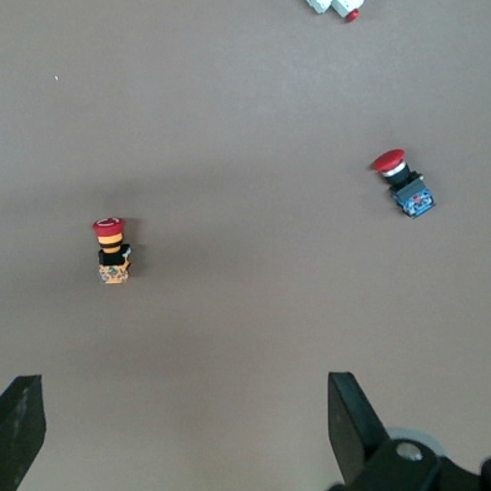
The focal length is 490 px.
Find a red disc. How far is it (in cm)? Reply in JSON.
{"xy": [391, 159], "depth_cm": 55.7}
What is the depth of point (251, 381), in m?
0.650
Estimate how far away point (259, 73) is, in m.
0.571
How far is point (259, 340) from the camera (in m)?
0.637
